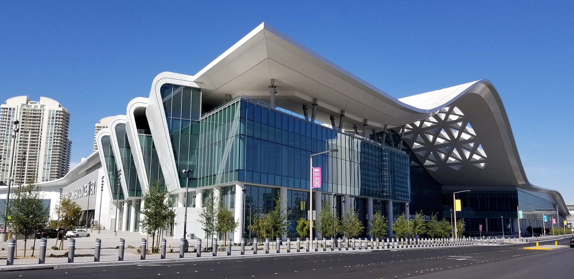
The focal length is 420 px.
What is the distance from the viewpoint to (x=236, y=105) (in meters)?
41.7

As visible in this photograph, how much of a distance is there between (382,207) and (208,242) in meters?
32.4

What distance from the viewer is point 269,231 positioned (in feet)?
125

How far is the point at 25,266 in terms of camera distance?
56.8ft

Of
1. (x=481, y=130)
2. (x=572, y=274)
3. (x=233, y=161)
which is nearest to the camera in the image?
(x=572, y=274)

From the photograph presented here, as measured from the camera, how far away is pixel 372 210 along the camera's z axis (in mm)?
60881

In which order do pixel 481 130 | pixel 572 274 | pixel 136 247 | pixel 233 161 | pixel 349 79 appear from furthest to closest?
pixel 481 130 → pixel 349 79 → pixel 233 161 → pixel 136 247 → pixel 572 274

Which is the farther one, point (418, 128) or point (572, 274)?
point (418, 128)

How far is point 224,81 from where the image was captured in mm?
46067

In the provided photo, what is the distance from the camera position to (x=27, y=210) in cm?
2324

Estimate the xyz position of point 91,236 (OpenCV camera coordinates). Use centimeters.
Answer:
(-2570, 1273, 5525)

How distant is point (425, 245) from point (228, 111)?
1100 inches

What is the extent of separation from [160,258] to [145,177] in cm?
3133

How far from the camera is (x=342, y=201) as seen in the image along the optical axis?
5359 centimetres

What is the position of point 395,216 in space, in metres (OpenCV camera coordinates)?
(17.17, 12.17, 67.17)

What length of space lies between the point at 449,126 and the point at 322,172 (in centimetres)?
3701

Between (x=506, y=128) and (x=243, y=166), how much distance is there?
56103mm

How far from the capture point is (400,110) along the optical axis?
59.8 metres

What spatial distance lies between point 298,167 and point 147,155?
20.2 m

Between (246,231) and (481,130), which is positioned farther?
(481,130)

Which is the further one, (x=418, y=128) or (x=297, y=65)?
(x=418, y=128)

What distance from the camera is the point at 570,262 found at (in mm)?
24680

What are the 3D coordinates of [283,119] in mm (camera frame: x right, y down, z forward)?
(-379, -2212, 45891)
